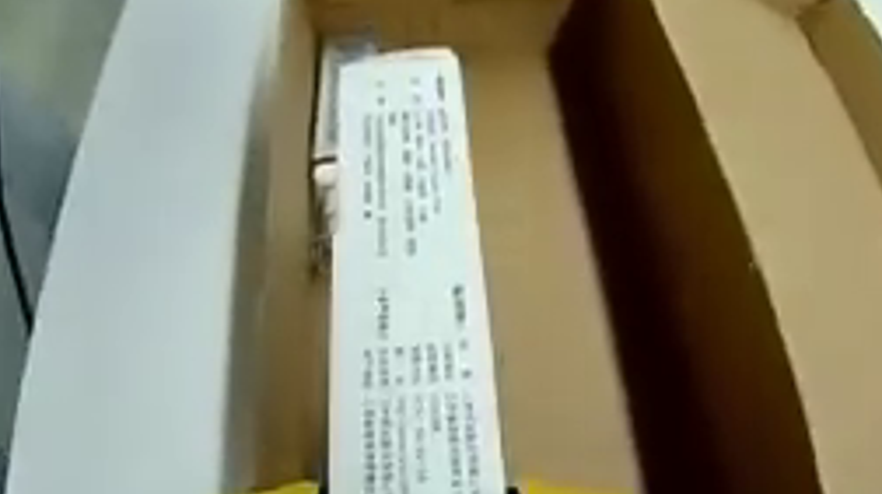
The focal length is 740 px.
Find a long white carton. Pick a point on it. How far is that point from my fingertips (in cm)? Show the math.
Where the fingertips would meet: pixel (481, 468), depth ≈ 12.8 cm
Long white carton: pixel (411, 355), depth ≈ 12.0 cm
Forward = object depth − fingertip depth = 12.0 − 12.8 = -0.8 cm
Right of the fingertips ≈ -1.3 cm
Down from the fingertips ≈ -2.4 cm
Straight-line distance = √(forward² + right² + down²) = √((-0.8)² + (-1.3)² + (-2.4)²) = 2.8 cm
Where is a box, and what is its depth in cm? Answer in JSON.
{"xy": [698, 250], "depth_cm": 25.6}
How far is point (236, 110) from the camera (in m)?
0.39
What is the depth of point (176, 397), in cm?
28.5
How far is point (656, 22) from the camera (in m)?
0.29
